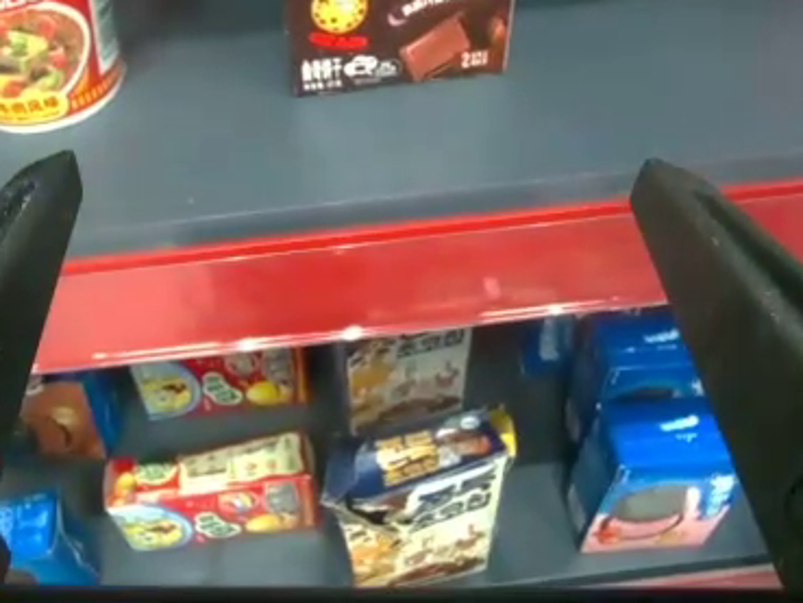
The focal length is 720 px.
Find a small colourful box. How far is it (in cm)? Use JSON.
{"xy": [220, 384], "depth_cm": 60.3}
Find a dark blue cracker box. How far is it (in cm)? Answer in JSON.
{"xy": [651, 493], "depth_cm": 49.1}
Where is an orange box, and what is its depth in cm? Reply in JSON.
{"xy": [236, 490], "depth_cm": 51.8}
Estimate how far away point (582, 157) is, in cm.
26.3
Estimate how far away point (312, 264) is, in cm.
24.2
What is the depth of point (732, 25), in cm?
32.8
